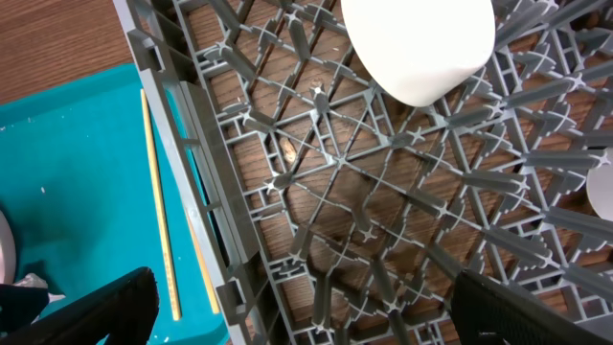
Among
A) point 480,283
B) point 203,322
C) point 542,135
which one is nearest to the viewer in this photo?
point 480,283

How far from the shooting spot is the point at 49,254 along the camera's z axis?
335 mm

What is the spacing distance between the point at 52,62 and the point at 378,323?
43.0 cm

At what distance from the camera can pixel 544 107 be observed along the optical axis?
0.885ft

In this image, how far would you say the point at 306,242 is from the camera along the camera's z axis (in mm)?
277

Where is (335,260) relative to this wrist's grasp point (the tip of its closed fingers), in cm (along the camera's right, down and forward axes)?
(3.0, 5.0, 20.1)

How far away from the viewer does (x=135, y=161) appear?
320mm

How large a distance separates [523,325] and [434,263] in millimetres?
234

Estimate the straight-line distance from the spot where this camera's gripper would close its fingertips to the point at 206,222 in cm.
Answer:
13.8

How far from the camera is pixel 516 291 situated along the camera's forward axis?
10.49 inches

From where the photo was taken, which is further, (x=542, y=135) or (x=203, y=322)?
(x=203, y=322)

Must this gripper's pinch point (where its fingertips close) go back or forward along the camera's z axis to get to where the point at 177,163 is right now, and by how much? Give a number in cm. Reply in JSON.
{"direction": "forward", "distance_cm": 11.5}

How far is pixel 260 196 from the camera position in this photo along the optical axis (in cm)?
29.5

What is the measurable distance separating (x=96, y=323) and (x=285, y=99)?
9.61 inches

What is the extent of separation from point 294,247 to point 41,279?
0.29 metres

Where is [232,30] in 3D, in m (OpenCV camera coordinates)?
(-0.066, -0.130, 0.285)

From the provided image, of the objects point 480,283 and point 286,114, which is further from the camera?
point 286,114

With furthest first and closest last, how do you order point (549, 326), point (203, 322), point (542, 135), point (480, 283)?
point (203, 322) > point (542, 135) > point (480, 283) > point (549, 326)

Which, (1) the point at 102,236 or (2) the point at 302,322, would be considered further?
(1) the point at 102,236

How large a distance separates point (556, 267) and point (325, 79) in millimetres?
264

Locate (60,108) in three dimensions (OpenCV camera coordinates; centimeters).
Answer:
(-25.8, -6.6, 32.7)

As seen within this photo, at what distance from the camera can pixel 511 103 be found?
0.26m

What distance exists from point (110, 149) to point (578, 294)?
1.520ft

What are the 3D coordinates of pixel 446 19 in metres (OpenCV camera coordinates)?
(0.079, -0.084, 0.171)

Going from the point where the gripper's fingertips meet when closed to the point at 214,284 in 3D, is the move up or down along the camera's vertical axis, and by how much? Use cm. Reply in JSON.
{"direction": "down", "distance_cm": 4.2}

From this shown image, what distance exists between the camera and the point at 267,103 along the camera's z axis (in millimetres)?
295

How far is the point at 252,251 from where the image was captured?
0.27 metres
